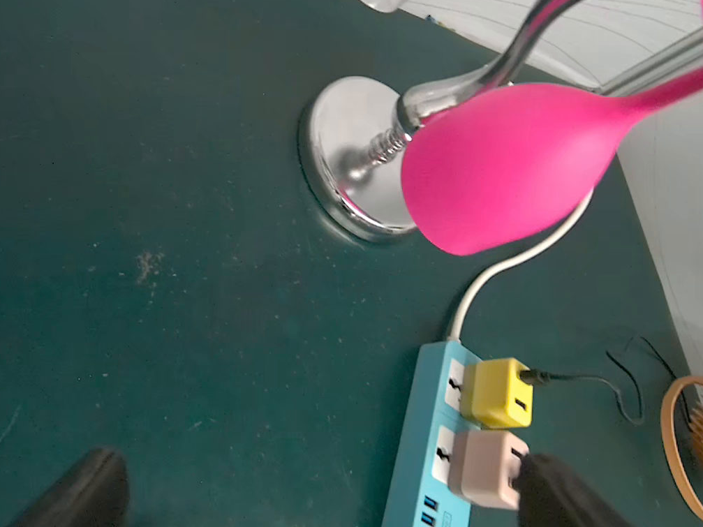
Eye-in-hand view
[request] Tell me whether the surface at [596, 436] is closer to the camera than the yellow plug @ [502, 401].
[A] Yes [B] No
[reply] [B] No
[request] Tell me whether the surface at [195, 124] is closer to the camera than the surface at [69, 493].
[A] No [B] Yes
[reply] [A] No
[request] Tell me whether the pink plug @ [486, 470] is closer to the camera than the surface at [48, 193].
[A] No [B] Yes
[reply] [A] No
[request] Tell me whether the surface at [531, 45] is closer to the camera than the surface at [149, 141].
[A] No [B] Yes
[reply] [B] Yes
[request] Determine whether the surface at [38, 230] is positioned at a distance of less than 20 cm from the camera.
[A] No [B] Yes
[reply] [A] No
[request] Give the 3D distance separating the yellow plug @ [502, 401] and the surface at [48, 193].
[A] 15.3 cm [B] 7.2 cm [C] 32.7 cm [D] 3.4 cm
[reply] [C] 32.7 cm
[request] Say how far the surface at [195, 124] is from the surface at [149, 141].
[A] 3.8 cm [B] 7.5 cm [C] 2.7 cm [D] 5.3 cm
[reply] [A] 3.8 cm
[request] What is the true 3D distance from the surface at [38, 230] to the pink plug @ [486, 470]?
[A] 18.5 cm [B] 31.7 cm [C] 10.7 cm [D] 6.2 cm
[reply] [B] 31.7 cm
